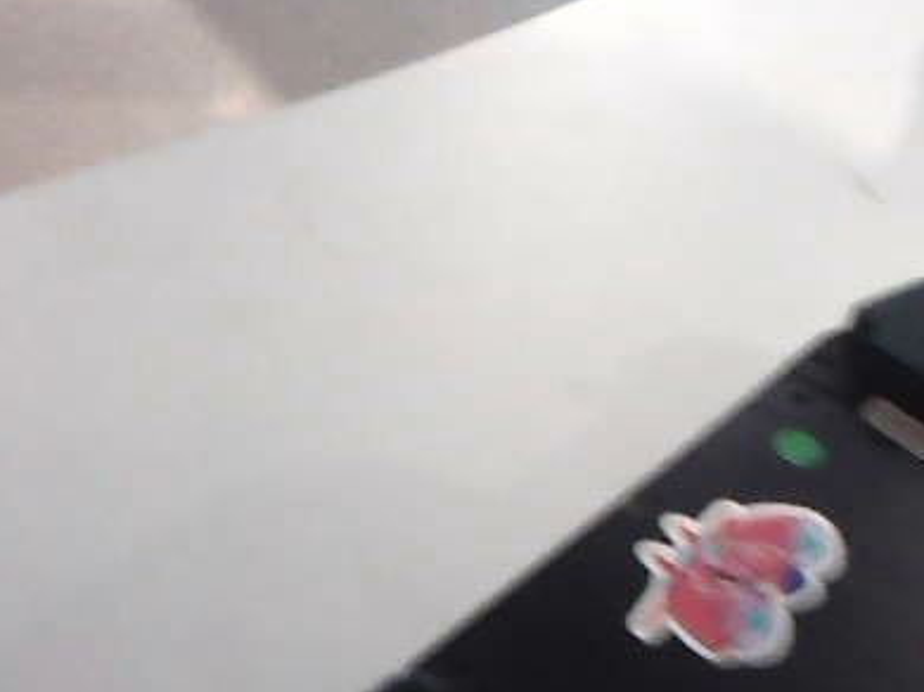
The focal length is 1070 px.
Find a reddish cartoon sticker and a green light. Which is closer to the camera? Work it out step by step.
Reddish cartoon sticker: pixel (742, 567), depth ≈ 22.4 cm
Green light: pixel (794, 444), depth ≈ 24.8 cm
Depths: 22.4 < 24.8
Answer: reddish cartoon sticker
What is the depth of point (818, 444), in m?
0.250
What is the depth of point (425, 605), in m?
0.231
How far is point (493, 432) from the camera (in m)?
0.262
